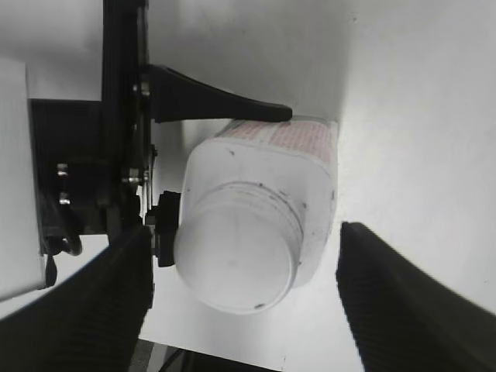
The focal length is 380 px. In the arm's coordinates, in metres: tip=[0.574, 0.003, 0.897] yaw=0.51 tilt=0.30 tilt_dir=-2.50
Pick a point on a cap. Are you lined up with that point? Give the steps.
Cap: pixel (236, 260)
Spot straight below the gripper: (246, 251)
Offset right in the picture ≈ 0.001 m
Offset up in the picture ≈ 0.008 m (measured in the arm's xy plane; from this camera angle, the point appears below the landing spot)
Picture right, in the arm's axes = (cos(yaw), sin(yaw)) = (cos(0.51), sin(0.51)) = (0.873, 0.488)
Picture up, in the arm's axes = (-sin(yaw), cos(yaw)) = (-0.488, 0.873)
Move = offset right × picture right + offset up × picture up = 0.001 × (0.873, 0.488) + 0.008 × (-0.488, 0.873) = (-0.003, 0.007) m
Target = tip + move = (0.574, 0.003) + (-0.003, 0.007) = (0.571, 0.010) m
Distance to move = √((-0.003)² + 0.007²) = 0.008 m
Lined up (within 0.02 m)? 0.008 < 0.02, so yes
